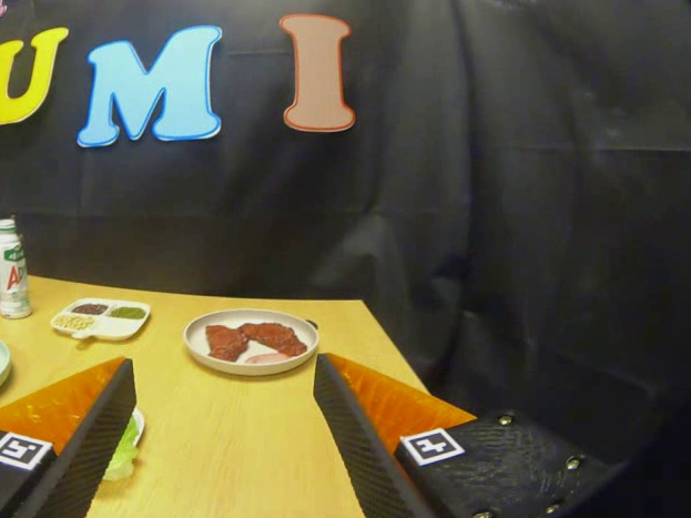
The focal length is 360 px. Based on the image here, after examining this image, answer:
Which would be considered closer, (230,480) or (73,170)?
(230,480)

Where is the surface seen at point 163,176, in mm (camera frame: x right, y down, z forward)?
(-310, -163, 556)

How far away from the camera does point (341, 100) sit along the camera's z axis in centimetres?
55.9

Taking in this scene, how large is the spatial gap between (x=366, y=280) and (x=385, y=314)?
0.274 ft

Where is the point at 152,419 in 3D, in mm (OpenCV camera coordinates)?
(-149, 165, 251)

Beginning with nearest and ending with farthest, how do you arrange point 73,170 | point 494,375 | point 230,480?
point 230,480, point 73,170, point 494,375

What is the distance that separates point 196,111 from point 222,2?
0.247 m

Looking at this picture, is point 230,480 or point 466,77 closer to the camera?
point 230,480

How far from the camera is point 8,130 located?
0.480 meters

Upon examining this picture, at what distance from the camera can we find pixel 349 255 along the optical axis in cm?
64.1

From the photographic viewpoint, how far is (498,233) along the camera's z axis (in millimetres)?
603

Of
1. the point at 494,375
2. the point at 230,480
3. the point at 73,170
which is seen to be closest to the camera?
the point at 230,480

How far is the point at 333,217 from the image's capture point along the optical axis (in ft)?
2.041

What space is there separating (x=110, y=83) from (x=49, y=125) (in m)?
0.172

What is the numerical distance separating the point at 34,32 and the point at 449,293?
108.6cm

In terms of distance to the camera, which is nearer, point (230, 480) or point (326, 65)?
point (230, 480)

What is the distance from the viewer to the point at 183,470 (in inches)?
7.97

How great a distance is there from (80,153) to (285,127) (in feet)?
1.312

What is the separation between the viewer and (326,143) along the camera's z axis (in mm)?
589

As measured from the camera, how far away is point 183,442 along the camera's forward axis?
0.235m

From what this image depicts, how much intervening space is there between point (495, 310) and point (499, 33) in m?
0.558

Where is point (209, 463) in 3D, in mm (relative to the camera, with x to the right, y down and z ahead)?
(-84, 179, 219)

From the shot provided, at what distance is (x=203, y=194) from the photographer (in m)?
0.575
